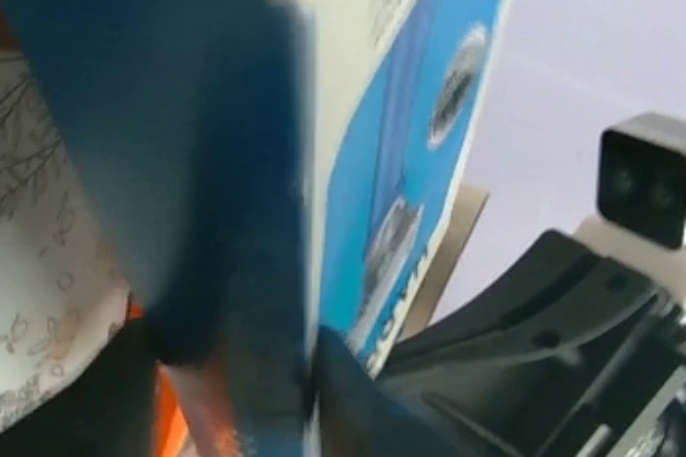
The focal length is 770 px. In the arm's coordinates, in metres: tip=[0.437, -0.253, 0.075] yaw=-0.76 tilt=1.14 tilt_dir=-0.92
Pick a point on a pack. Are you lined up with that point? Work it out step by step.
Pack: at (275, 26)
Where the gripper would land, going straight down: (6, 241)
Error right in the image: about -0.010 m (measured parallel to the ground, though from here the point appears right of the landing spot)
Error up in the image: about 0.091 m
Image right, in the arm's axes = (cos(yaw), sin(yaw)) = (cos(-0.76), sin(-0.76)) = (0.725, -0.689)
Image up, in the arm's axes = (-sin(yaw), cos(yaw)) = (0.689, 0.725)
Move = error right * image right + error up * image up = -0.010 * (0.725, -0.689) + 0.091 * (0.689, 0.725) = (0.055, 0.073) m
Goal = tip + move = (0.437, -0.253) + (0.055, 0.073) = (0.492, -0.180) m
Distance to move = sqrt(0.055^2 + 0.073^2) = 0.091 m
Lined up (within 0.02 m)? 0.091 >= 0.02, so no
